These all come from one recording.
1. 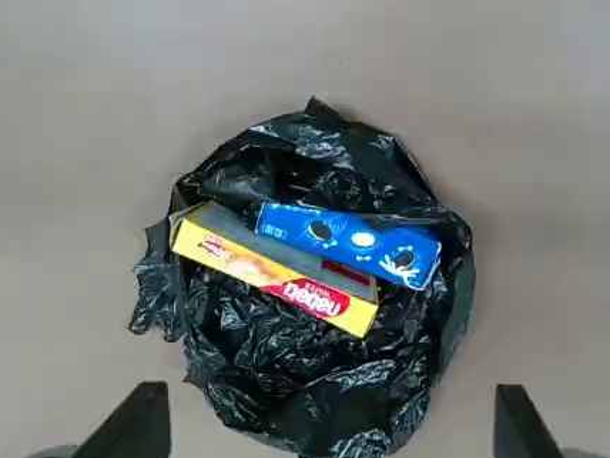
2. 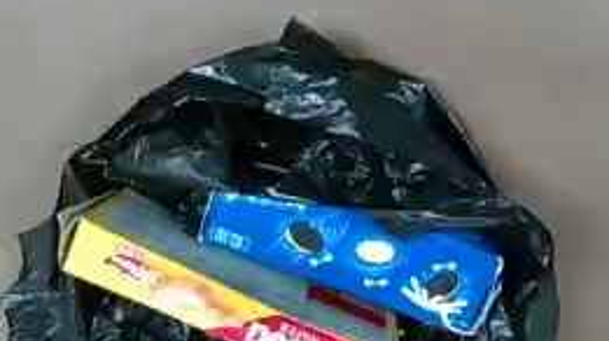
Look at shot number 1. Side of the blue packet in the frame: right.
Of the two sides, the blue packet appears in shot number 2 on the right.
